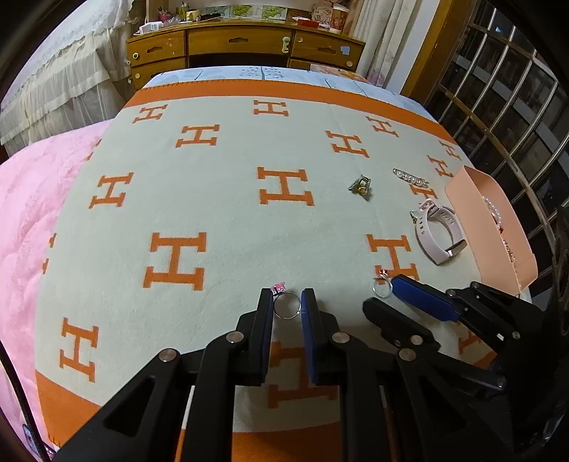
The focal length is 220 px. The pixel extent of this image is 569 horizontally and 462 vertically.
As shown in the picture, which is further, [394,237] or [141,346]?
[394,237]

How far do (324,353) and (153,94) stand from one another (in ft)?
1.380

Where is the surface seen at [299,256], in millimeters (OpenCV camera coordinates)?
(12, 11, 158)

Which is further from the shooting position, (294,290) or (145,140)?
(145,140)

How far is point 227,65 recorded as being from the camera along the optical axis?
791 millimetres

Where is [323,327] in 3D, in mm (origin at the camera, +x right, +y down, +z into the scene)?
(17, 37, 88)

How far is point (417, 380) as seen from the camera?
0.167 ft

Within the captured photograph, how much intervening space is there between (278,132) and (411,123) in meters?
0.287

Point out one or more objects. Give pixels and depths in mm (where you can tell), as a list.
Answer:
- pink-stone ring (286, 305)
- blanket (221, 213): 166 mm

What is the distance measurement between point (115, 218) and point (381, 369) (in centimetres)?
21.2

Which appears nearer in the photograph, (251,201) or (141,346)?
(141,346)

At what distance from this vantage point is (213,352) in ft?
0.228

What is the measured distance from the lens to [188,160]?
190 mm

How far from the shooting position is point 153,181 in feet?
0.567

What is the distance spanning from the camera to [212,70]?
326mm

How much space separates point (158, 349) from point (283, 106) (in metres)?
0.307

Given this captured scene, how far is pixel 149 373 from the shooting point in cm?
5.4

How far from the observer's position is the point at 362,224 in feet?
0.593
